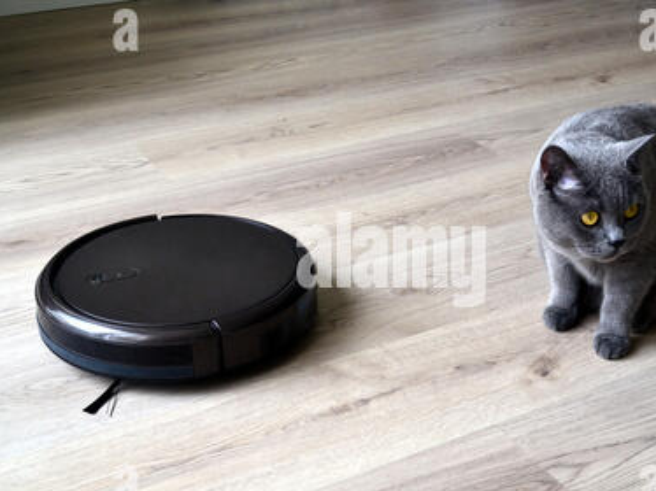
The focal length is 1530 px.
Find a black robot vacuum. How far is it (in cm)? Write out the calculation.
Position in the image: (176, 295)
Edge pixels: (39, 309), (313, 284)
Span in the image = √((313 − 39)² + (309 − 284)²) = 275 px
Actual span ≈ 33.4 cm
Depth = focal length × actual span / span in the image = 1530 × 33.4 / 275 = 185.8 cm
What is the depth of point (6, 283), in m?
2.052
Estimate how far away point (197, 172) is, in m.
2.379
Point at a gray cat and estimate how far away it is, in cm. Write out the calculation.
Position in the image: (620, 220)
Edge pixels: (614, 358), (627, 106)
Span in the image = √((627 − 614)² + (358 − 106)²) = 252 px
Actual span ≈ 30.3 cm
Depth = focal length × actual span / span in the image = 1530 × 30.3 / 252 = 184.0 cm
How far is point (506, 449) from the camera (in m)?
1.737
